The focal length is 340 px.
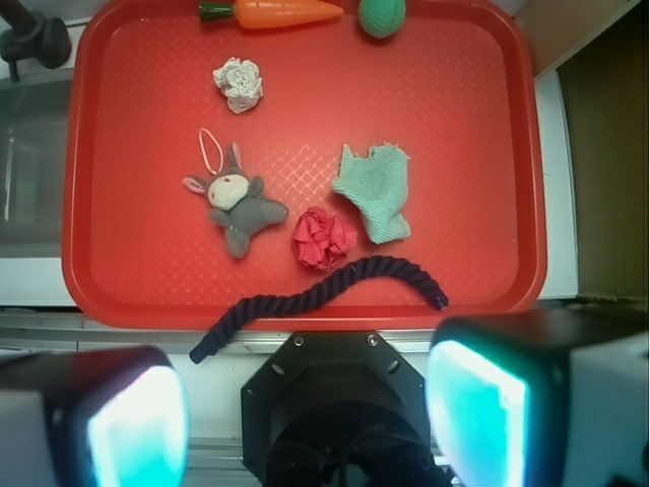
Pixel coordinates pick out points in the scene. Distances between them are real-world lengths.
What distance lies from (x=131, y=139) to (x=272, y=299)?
0.607 ft

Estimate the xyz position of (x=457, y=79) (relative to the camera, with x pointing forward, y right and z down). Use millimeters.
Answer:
(295, 135, -154)

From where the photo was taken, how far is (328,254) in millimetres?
254

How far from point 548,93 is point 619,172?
104mm

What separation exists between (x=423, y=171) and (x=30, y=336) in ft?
1.220

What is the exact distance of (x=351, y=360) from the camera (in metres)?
0.261

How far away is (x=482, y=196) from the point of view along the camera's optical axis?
28.9 cm

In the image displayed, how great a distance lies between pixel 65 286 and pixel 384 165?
0.288 metres

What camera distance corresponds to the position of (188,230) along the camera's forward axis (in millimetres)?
280

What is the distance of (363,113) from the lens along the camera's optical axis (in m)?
0.290

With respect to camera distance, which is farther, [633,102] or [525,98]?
[525,98]

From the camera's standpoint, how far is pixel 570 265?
29.7 centimetres

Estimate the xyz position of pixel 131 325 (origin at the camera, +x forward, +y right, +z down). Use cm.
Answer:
(26.6, -14.3, 6.2)

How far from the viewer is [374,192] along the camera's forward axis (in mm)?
259

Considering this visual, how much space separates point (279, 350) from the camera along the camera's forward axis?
266 millimetres

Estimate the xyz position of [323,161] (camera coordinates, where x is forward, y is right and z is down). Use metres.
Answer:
(0.286, 0.013, -0.074)

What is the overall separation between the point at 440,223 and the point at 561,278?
0.427ft

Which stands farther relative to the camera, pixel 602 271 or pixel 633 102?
pixel 602 271

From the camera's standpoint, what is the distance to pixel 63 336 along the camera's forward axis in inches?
10.84

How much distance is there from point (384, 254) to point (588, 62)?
0.257 m
